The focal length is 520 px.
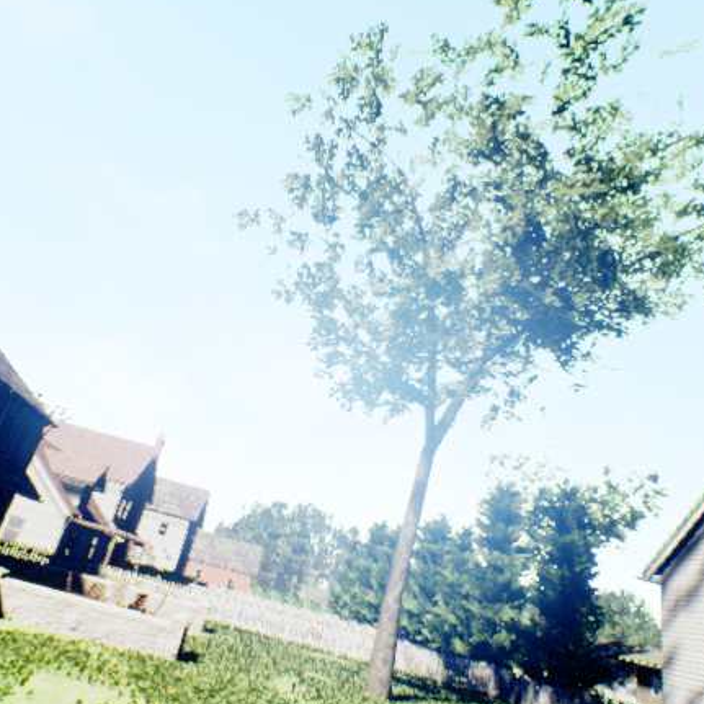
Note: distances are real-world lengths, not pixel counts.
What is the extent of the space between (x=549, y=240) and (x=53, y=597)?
19358 mm

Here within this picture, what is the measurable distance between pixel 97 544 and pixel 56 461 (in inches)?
325

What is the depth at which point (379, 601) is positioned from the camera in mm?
53979

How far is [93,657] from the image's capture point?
10.9 metres

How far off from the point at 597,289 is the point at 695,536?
9.11 metres

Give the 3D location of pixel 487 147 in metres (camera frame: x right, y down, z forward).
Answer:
(4.27, -6.51, 17.49)

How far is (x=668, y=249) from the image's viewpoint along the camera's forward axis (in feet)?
57.5

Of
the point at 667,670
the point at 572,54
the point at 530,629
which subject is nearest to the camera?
the point at 572,54

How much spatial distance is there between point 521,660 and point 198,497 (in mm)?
42314

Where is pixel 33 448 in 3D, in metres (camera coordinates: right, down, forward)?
(-15.10, 4.58, 23.38)

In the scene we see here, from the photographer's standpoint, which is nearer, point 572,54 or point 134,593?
point 572,54

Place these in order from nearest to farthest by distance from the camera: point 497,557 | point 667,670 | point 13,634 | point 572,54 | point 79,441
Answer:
point 13,634 < point 572,54 < point 667,670 < point 497,557 < point 79,441

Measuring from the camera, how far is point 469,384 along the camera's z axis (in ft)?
66.7

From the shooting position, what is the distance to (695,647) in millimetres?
17390

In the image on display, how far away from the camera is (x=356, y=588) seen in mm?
64529

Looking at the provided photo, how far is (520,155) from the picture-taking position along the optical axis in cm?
1721

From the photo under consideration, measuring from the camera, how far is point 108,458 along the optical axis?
42490mm

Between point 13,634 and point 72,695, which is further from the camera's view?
point 13,634

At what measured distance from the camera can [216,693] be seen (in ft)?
34.5

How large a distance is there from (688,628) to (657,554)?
7.82 feet

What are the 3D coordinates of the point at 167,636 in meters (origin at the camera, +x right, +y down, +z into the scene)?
(-4.85, 7.44, 13.01)

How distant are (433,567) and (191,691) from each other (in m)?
39.1

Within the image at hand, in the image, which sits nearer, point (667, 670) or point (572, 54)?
point (572, 54)
